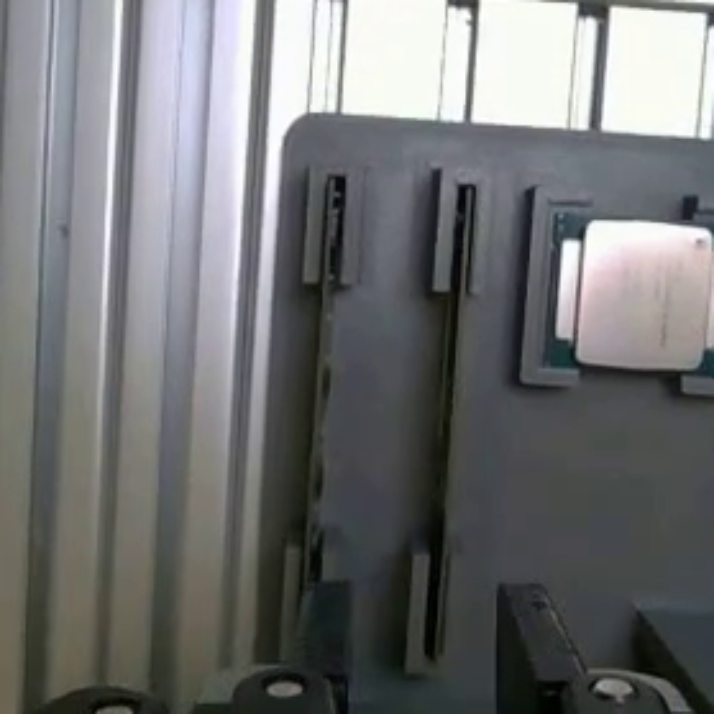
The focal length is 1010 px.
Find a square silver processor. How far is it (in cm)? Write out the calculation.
Pixel: (646, 269)
Edges: (644, 221), (644, 369)
Apparent size = 369 - 221 = 148 px
Actual size: about 4.3 cm
Distance = focal length * actual size / apparent size = 1010 * 4.3 / 148 = 29.3 cm
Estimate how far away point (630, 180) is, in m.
0.30
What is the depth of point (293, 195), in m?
0.30
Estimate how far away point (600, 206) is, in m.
0.30
